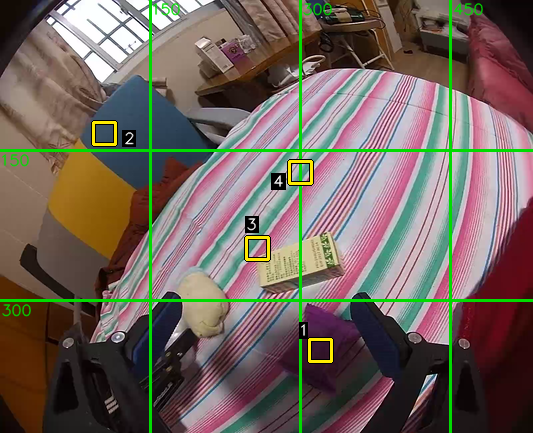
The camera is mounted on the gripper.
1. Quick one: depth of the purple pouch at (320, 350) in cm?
12.6
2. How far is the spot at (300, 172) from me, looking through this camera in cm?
25.3
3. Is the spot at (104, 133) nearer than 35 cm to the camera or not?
No
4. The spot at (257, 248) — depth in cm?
23.7
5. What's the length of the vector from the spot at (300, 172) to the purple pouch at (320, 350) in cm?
20.6
